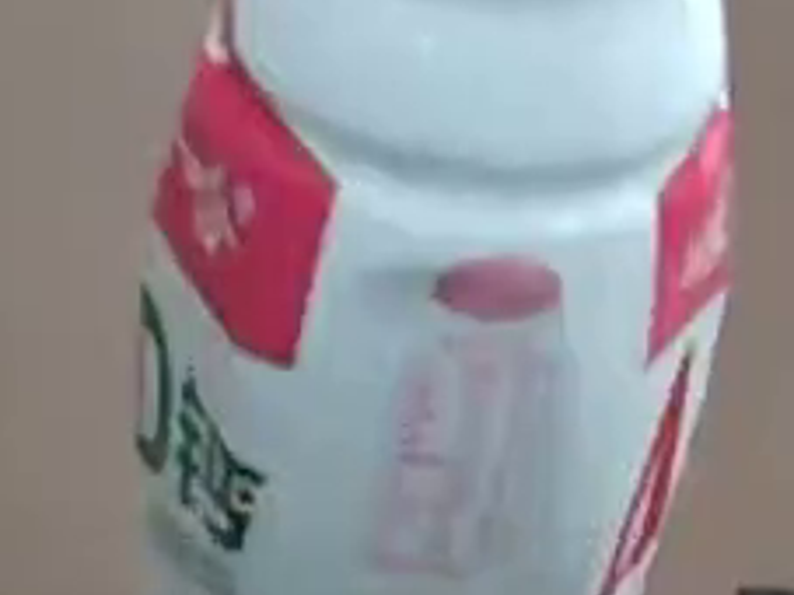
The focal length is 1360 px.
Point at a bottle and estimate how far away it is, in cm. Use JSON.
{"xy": [438, 267], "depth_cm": 12.0}
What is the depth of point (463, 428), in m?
0.128
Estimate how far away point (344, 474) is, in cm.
13.2
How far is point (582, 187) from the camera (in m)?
0.121
